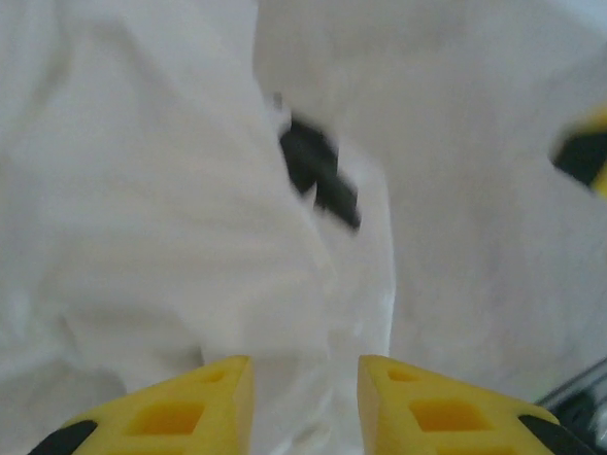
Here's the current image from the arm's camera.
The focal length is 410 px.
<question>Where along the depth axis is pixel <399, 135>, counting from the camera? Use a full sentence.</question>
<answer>Pixel <399, 135> is at a depth of 327 mm.</answer>
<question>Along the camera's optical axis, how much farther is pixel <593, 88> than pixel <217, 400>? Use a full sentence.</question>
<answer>The depth offset of pixel <593, 88> relative to pixel <217, 400> is 410 mm.</answer>
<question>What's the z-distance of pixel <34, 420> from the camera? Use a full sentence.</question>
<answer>The distance from the camera to pixel <34, 420> comes out to 206 mm.</answer>
